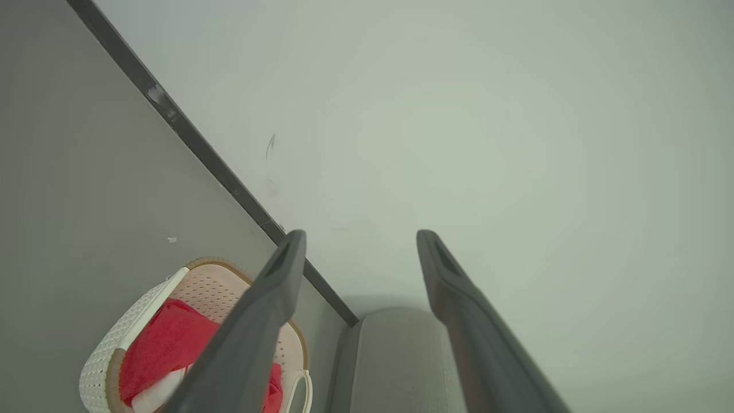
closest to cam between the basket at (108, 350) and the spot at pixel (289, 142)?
The basket at (108, 350)
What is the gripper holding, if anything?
Nothing, it's empty.
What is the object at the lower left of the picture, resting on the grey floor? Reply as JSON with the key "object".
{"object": "laundry basket"}
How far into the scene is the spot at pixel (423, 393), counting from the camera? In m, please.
0.568 m
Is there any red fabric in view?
Yes, there is some red fabric in view.
